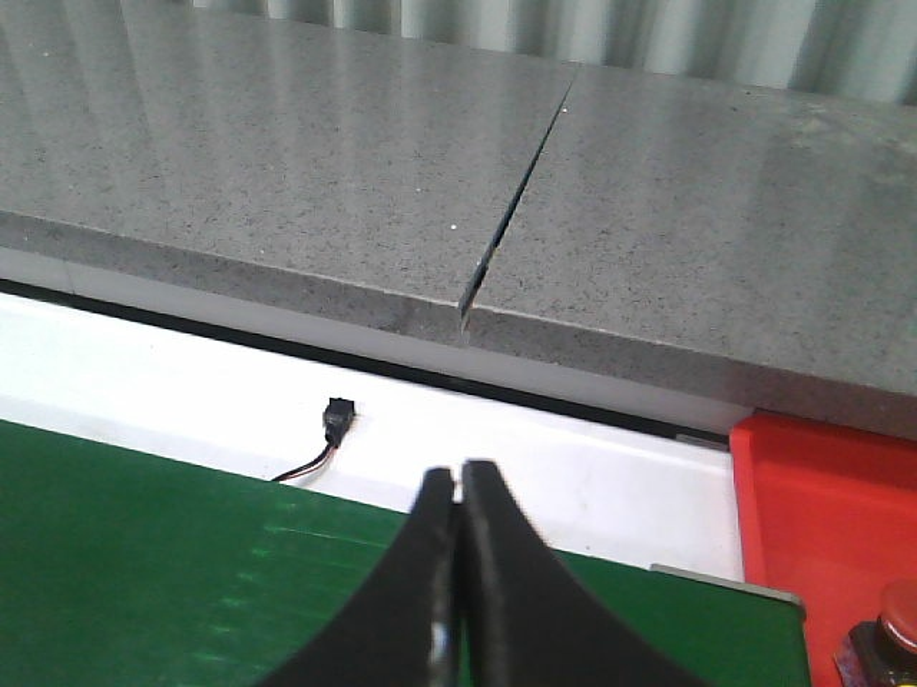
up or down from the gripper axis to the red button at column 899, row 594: Down.
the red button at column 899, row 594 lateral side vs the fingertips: Right.
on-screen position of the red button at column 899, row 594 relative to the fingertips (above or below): Below.
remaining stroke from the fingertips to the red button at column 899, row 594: 199 mm.
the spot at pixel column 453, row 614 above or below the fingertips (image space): Below.
